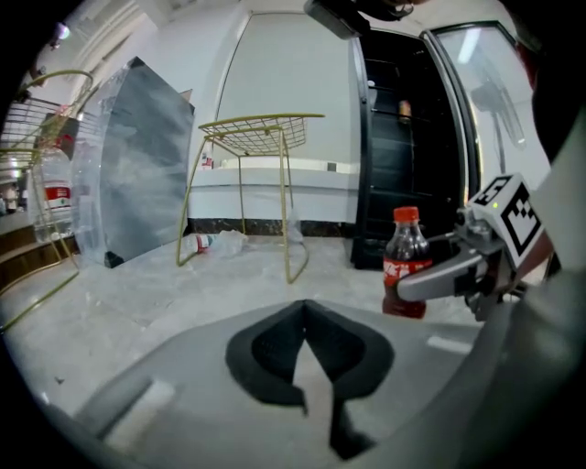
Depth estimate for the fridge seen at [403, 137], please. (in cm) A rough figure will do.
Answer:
50 cm
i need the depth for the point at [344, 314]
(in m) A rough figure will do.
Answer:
0.07 m
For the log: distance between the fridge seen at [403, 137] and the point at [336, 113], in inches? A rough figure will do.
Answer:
23 in
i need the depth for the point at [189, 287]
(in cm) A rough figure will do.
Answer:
27 cm
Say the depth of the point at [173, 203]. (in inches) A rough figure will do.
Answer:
23 in
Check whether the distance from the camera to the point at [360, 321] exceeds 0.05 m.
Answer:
yes
